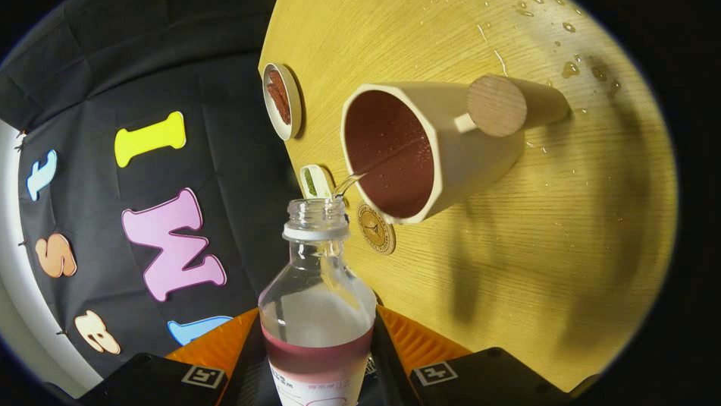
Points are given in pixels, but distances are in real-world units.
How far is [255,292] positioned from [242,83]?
825mm

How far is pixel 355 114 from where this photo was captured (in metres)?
0.132

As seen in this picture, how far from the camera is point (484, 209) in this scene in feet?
0.692

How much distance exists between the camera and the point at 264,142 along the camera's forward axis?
0.730m

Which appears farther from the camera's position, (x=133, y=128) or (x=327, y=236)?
(x=133, y=128)

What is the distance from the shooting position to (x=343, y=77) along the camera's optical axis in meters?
0.337

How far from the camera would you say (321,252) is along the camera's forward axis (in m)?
0.108

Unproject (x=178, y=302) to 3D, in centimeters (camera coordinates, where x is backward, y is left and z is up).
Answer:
(-54.1, 53.4, -34.8)

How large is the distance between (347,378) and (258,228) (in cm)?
65.0

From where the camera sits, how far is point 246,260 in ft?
2.140

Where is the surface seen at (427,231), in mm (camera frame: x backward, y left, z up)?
(-285, -81, -38)

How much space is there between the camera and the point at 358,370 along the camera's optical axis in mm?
112

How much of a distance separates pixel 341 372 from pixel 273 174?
27.83 inches

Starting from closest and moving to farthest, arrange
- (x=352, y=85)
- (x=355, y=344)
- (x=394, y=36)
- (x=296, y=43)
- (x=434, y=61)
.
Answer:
1. (x=355, y=344)
2. (x=434, y=61)
3. (x=394, y=36)
4. (x=352, y=85)
5. (x=296, y=43)

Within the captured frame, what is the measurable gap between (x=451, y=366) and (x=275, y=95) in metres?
0.661

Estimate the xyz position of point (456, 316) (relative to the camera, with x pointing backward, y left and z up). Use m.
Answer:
(-0.273, -0.129, -0.164)

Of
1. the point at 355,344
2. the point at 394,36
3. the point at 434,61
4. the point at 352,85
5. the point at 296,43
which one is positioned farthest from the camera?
the point at 296,43

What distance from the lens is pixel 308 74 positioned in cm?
41.3

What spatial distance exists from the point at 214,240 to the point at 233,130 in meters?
0.409

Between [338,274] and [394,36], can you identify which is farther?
[394,36]

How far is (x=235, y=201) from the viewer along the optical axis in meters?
0.667

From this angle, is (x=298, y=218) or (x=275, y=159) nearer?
(x=298, y=218)

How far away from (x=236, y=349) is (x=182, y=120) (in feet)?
2.795
